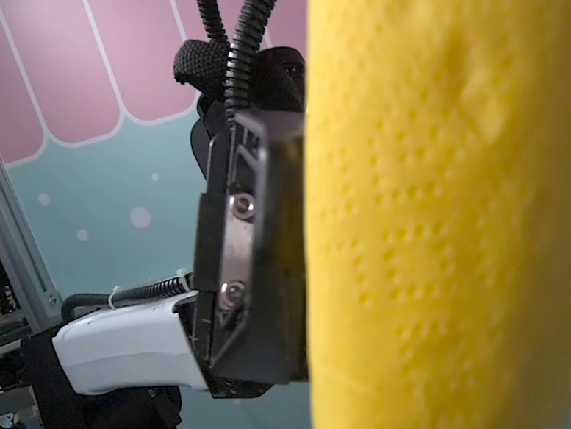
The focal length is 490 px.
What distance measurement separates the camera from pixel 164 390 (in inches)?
17.43

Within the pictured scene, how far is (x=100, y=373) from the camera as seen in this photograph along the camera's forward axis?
0.382 meters

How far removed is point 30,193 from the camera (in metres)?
0.768

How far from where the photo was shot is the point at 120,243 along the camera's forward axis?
0.759 m

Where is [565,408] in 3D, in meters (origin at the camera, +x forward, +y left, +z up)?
(0.072, -0.046, -0.030)

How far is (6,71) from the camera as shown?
752mm

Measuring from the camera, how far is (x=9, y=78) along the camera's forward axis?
75.3 centimetres

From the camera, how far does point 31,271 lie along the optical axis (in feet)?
2.504

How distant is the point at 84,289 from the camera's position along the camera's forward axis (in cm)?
77.4

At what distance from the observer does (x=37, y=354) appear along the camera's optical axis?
1.369ft
